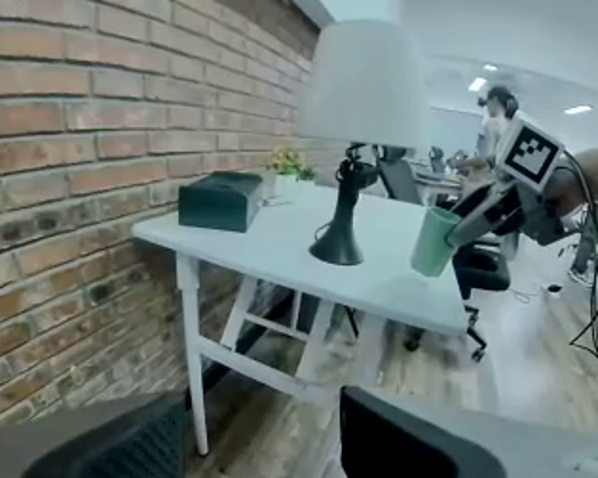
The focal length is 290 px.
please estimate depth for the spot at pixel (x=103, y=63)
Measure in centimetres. 41.0 centimetres
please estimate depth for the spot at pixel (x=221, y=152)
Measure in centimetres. 80.3 centimetres
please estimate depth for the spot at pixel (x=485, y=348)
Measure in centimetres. 142.0 centimetres
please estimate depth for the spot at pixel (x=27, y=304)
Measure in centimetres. 37.2 centimetres
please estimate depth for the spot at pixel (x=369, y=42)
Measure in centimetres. 34.3 centimetres
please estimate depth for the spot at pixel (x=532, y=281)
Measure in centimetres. 258.4 centimetres
